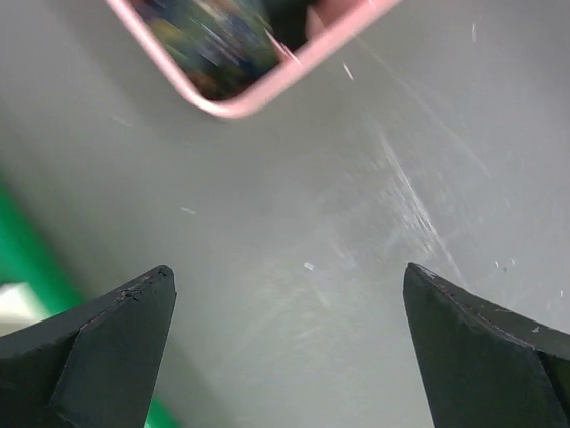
- what depth is the spot at [340, 166] at
Reply in plain English.
- The depth is 32.0 centimetres.
- Distance of the spot at [189, 54] from the lens? Reply in plain English.
- I'd say 22.9 centimetres.
- I'd like the distance from the camera to the spot at [566, 202]. Reply in plain English.
- About 34.7 centimetres from the camera.
- Estimate the distance from the camera to the spot at [333, 118]. Reply in plain English.
- 31.7 centimetres or so.
- what depth is the spot at [300, 145] at
Reply in plain English.
- 31.5 centimetres or so.
